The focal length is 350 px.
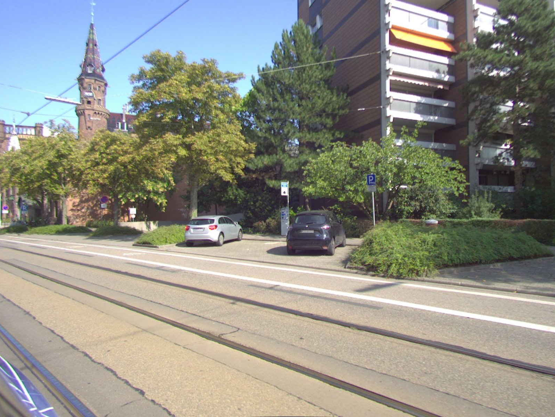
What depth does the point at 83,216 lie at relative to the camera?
47.5 meters

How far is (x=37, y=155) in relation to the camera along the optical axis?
120 ft

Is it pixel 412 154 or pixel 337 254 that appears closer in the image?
pixel 337 254

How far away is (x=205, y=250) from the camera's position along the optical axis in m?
15.4

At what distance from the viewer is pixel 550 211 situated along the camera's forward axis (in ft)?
57.2

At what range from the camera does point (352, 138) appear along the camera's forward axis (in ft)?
78.0

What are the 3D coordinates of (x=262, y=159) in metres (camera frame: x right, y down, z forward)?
(-0.98, -3.17, 23.15)

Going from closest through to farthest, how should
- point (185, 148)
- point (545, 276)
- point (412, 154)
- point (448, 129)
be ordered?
1. point (545, 276)
2. point (412, 154)
3. point (185, 148)
4. point (448, 129)

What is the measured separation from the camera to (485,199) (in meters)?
16.2

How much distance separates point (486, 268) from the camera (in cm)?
849

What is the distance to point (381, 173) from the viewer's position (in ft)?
60.4

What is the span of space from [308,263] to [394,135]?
434 inches

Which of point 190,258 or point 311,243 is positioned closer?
point 311,243

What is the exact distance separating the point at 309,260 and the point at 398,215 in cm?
882

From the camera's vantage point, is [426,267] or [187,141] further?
[187,141]

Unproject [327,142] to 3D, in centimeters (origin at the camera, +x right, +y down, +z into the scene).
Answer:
(336, -425, 2282)

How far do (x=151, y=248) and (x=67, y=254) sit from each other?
11.1ft

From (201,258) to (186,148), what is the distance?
951 centimetres

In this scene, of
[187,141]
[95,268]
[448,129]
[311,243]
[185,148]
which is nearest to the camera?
[95,268]

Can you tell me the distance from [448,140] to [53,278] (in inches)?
900

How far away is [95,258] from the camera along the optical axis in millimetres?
13616

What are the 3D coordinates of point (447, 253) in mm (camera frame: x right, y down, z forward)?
(4174, 1073, 8291)

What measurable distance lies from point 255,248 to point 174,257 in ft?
12.3
